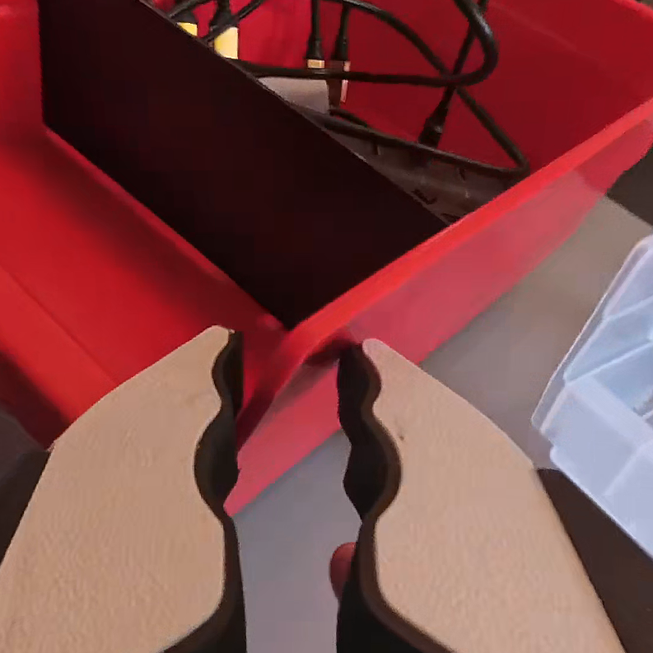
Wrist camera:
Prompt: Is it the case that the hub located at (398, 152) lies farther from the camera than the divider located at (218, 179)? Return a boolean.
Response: true

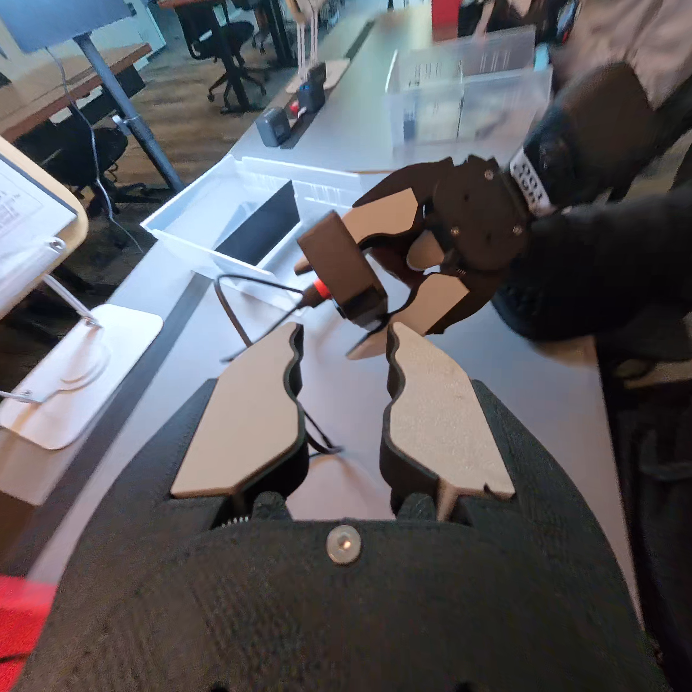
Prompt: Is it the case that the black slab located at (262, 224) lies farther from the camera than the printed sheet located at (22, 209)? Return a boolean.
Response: true

